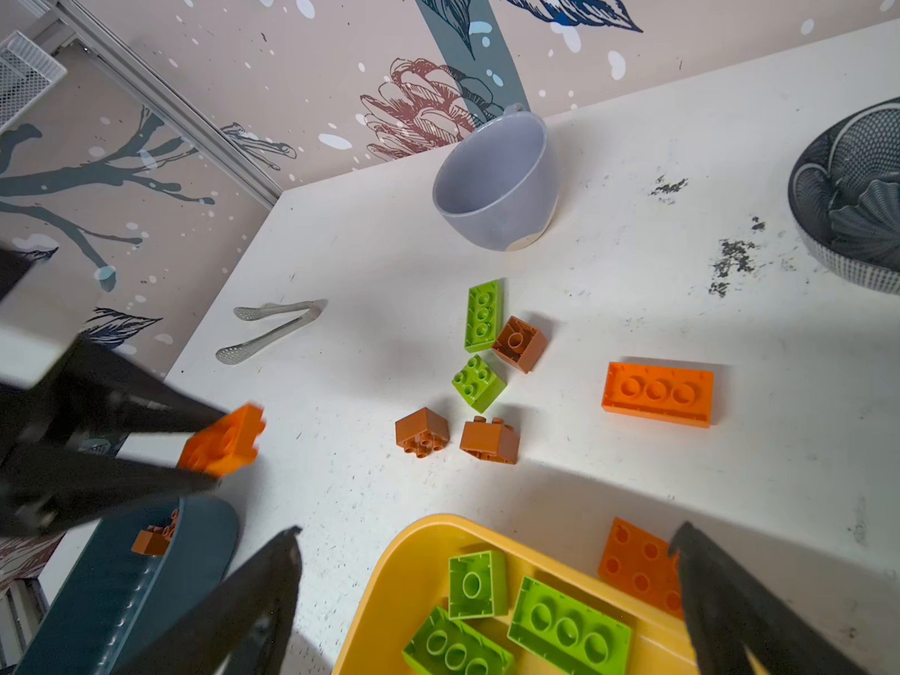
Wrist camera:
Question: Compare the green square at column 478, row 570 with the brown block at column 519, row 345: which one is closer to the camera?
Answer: the green square

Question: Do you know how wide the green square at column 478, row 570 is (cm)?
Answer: 3.6 centimeters

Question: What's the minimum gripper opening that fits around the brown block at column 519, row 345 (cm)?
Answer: 3.8 centimeters

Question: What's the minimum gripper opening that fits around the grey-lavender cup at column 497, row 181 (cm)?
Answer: 10.4 centimeters

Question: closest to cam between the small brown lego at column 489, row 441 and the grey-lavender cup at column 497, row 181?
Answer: the small brown lego

